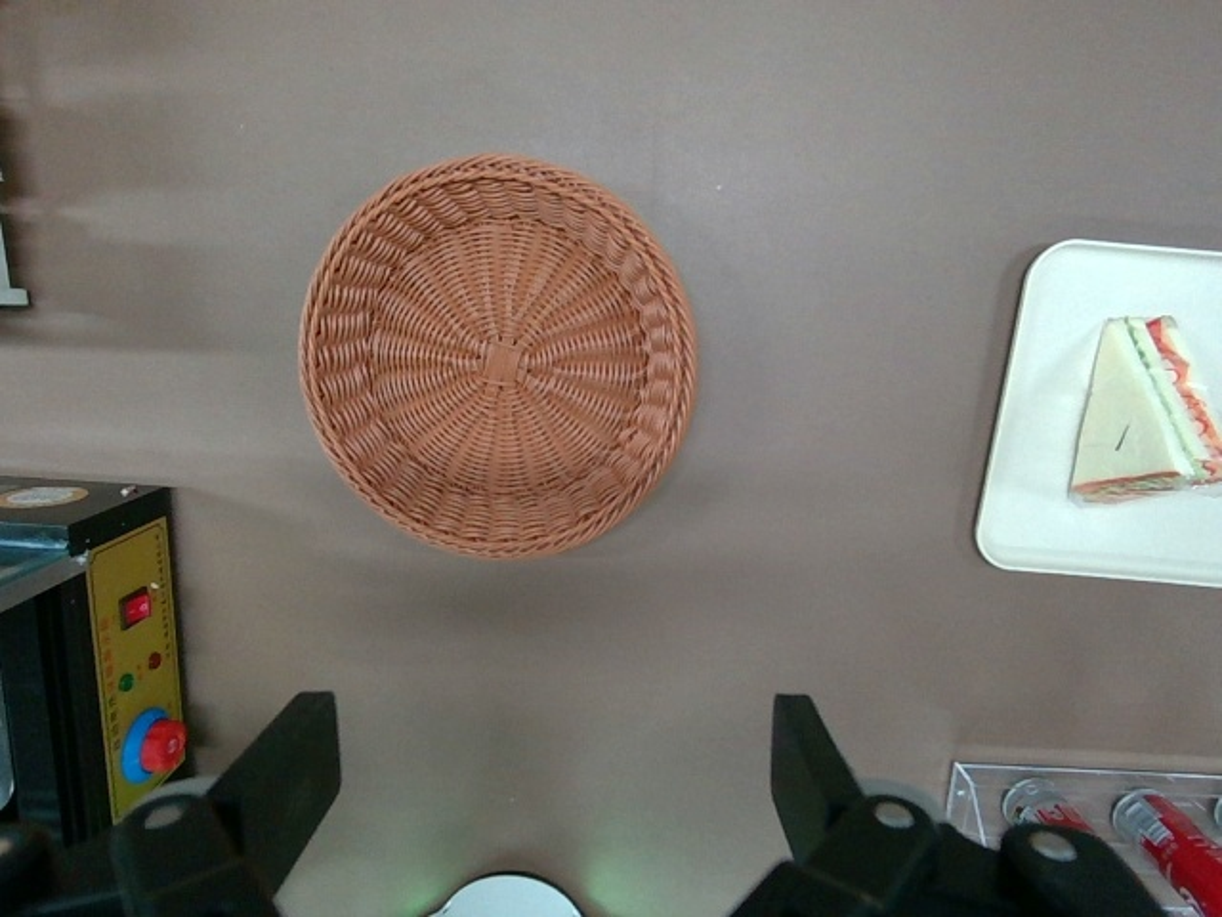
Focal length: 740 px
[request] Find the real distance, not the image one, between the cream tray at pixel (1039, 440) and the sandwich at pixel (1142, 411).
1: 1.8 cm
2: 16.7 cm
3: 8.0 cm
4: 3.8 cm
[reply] 3
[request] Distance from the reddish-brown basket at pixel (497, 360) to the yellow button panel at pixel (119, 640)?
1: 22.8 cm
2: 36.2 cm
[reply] 2
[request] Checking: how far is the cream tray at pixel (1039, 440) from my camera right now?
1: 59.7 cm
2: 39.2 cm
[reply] 1
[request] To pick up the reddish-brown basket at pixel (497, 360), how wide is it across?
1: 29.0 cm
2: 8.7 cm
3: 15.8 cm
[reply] 1
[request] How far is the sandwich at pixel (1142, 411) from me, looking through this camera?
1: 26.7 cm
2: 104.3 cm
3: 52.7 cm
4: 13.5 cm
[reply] 3
